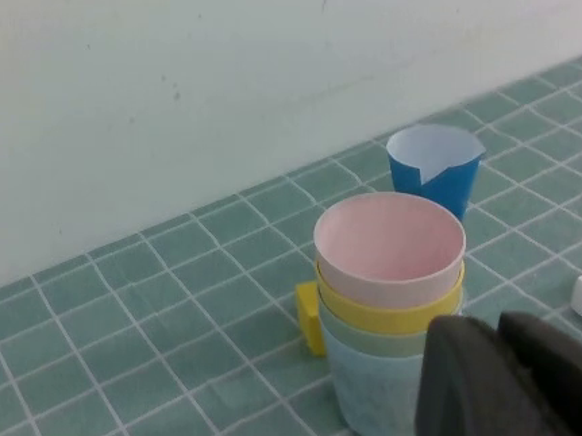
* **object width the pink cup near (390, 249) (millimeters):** 75
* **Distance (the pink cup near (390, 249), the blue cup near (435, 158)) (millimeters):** 85
